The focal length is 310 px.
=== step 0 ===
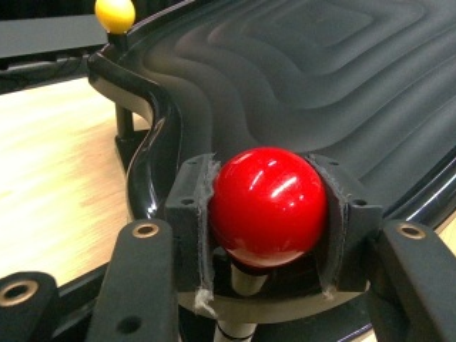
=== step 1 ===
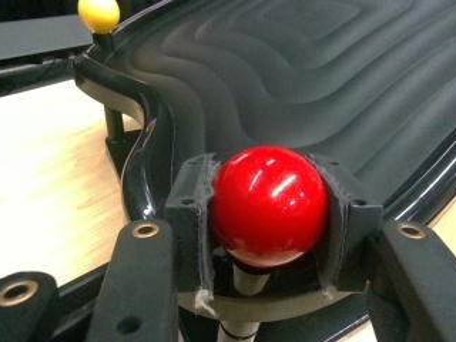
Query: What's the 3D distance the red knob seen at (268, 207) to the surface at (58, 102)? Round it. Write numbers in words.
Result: forty-one centimetres
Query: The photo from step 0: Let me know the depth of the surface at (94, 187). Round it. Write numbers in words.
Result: twenty-eight centimetres
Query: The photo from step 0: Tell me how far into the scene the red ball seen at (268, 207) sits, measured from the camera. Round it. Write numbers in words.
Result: eight centimetres
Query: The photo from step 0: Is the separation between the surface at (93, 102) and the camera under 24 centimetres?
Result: no
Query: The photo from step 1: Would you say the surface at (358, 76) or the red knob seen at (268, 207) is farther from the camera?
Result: the surface at (358, 76)
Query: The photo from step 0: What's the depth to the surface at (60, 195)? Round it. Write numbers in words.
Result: twenty-seven centimetres
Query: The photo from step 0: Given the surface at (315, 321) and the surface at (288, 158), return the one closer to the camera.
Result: the surface at (288, 158)
